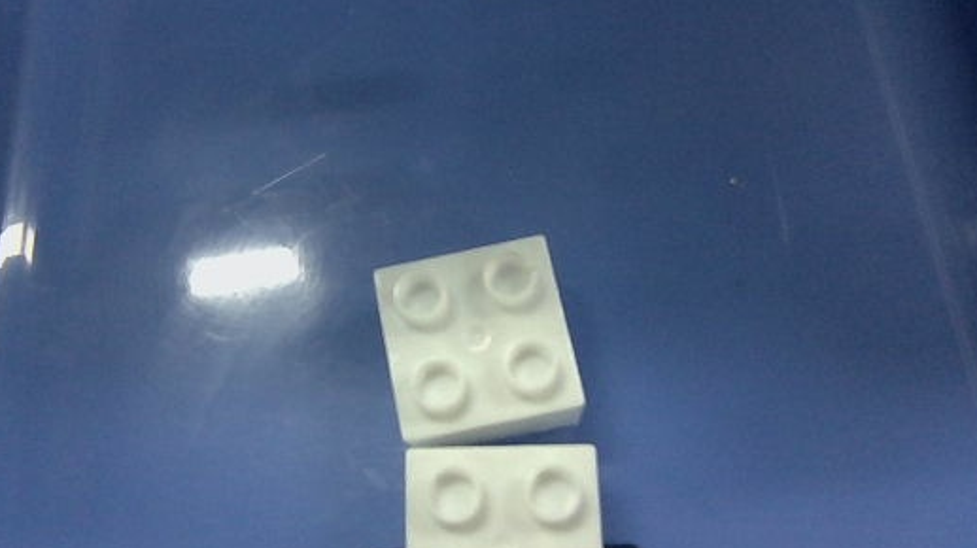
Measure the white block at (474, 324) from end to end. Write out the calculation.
Actual size ≈ 3.3 cm
Endpoints: (460, 253), (497, 436)
Apparent size = √((497 − 460)² + (436 − 253)²) = 187 px
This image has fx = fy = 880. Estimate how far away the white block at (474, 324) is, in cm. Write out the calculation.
Distance from the camera = focal length × actual size ÷ apparent size = 880 × 3.3 ÷ 187 = 15.5 cm
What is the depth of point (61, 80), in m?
0.203
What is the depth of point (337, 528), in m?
0.164
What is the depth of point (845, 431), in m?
0.160
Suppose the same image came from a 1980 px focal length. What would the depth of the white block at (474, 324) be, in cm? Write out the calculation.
Distance from the camera = focal length × actual size ÷ apparent size = 1980 × 3.3 ÷ 187 = 34.9 cm
